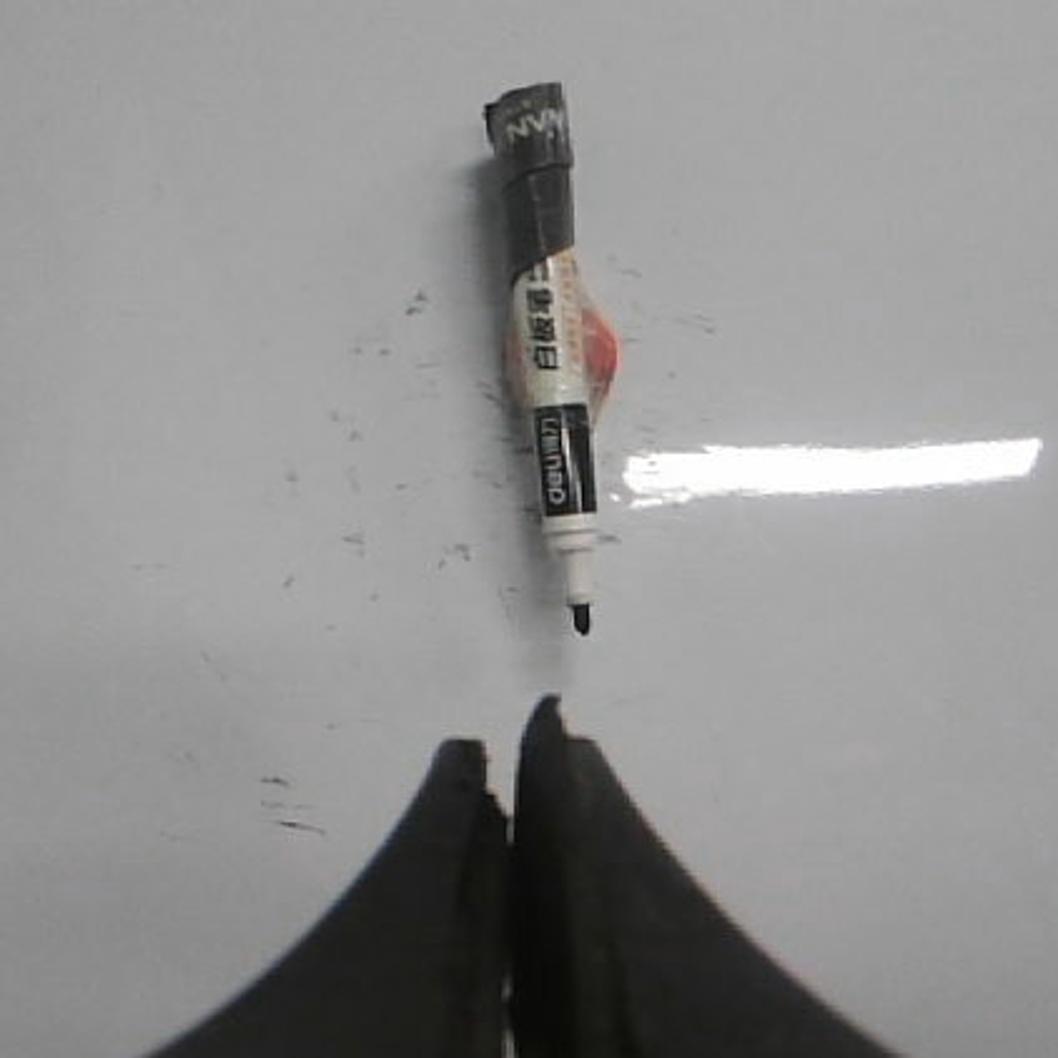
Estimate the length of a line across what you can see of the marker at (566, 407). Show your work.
Physical size ≈ 13.6 cm
Edges: (535, 87), (588, 631)
Size in the image = √((588 - 535)² + (631 - 87)²) = 547 px
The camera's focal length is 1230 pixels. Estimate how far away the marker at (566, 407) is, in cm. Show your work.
Depth = focal length × physical size / size in the image = 1230 × 13.6 / 547 = 30.6 cm
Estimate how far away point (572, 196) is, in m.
0.32
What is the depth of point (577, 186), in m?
0.33
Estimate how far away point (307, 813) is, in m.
0.34
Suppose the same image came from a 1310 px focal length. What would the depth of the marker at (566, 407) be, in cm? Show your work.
Depth = focal length × physical size / size in the image = 1310 × 13.6 / 547 = 32.6 cm
